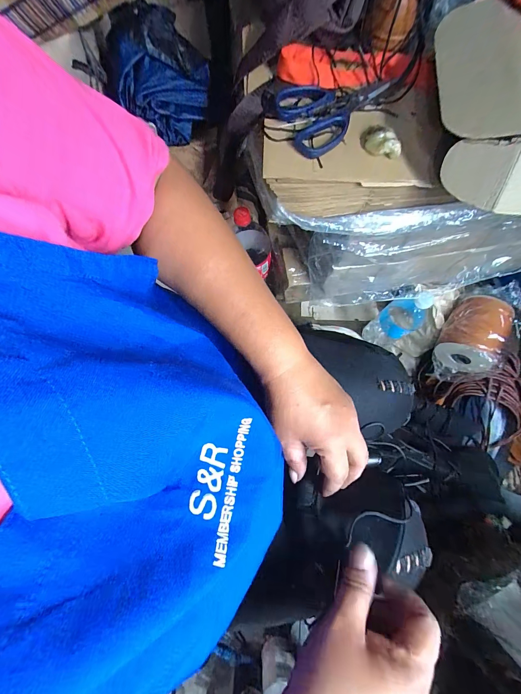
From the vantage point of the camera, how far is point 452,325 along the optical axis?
627 mm

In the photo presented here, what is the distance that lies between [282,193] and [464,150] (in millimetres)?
194

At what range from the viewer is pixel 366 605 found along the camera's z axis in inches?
8.24

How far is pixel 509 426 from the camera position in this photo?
655 mm

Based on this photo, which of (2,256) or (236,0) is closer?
(2,256)

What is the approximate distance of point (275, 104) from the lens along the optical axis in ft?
1.185

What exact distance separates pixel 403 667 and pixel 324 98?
1.739 ft

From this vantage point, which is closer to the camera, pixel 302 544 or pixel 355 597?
pixel 355 597

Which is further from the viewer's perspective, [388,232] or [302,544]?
[388,232]

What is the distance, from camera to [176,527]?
0.161 m

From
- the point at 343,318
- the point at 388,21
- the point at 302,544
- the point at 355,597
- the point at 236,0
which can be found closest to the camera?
the point at 355,597

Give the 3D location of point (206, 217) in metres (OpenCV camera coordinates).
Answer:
(-0.045, -0.108, 0.242)

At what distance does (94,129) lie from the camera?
180 mm

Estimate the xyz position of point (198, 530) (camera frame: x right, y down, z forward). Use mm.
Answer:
(-35, 104, 164)

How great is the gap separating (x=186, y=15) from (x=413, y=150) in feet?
1.796

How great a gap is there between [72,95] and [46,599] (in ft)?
0.833

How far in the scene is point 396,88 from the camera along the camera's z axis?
37.0 centimetres

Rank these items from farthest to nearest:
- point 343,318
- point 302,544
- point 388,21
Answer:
point 343,318 > point 388,21 > point 302,544

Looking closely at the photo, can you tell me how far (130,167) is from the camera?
0.667 feet

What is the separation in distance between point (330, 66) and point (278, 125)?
3.94 inches

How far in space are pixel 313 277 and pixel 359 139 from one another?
0.799 ft

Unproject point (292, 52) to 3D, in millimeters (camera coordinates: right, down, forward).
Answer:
(39, -351, 348)

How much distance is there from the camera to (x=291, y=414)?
249 millimetres
